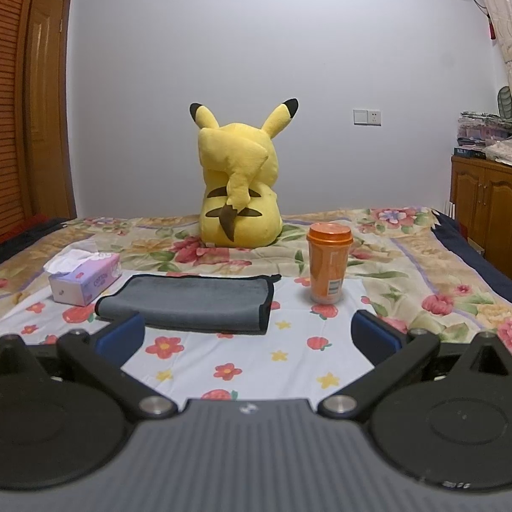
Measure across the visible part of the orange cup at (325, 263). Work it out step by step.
Physical size ≈ 6.5 cm
Edge pixels: (309, 263), (346, 263)
Size in pixels = 346 − 309 = 37 px
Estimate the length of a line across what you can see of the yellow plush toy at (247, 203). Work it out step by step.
Physical size ≈ 35.8 cm
Edge pixels: (244, 124), (250, 247)
Size in pixels = √((250 − 244)² + (247 − 124)²) = 123 px
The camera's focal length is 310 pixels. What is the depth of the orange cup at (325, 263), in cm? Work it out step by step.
Distance from the camera = focal length × physical size ÷ size in pixels = 310 × 6.5 ÷ 37 = 54.5 cm
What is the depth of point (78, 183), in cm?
198.8
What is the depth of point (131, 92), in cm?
175.8
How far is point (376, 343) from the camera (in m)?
0.103
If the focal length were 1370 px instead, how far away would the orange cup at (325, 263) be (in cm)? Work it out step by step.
Distance from the camera = focal length × physical size ÷ size in pixels = 1370 × 6.5 ÷ 37 = 240.7 cm
